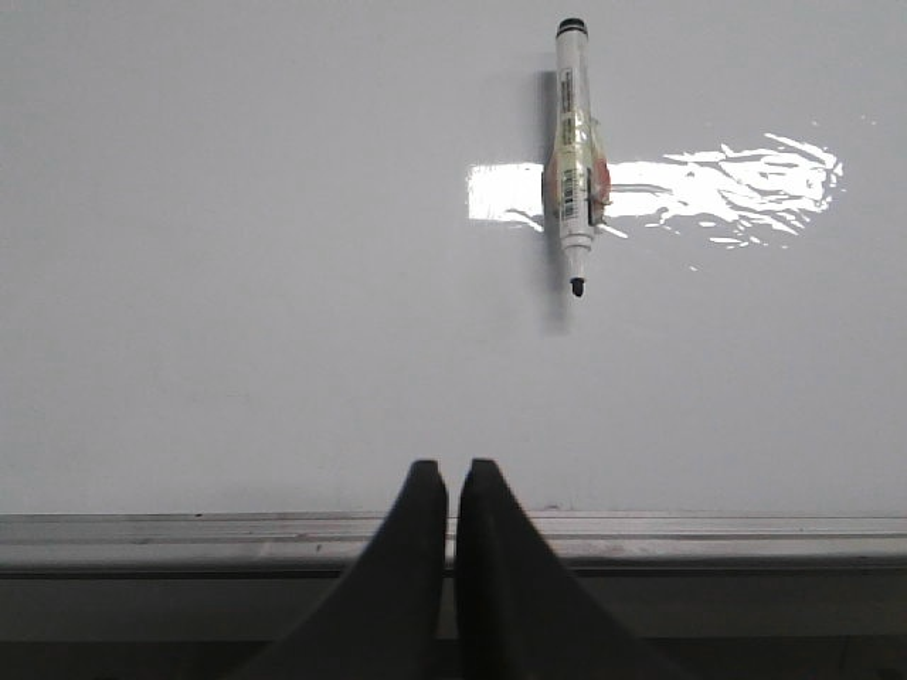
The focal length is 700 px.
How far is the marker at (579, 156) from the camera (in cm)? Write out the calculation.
Real span ~ 2.6 cm
Endpoints: (548, 161), (603, 153)
Span in pixels = sqrt((603 - 548)**2 + (161 - 153)**2) = 56 px
Depth = focal length * real span / span in pixels = 700 * 2.6 / 56 = 32.5 cm
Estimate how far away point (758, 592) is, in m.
0.285
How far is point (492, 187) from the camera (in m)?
0.329
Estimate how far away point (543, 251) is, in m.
0.320
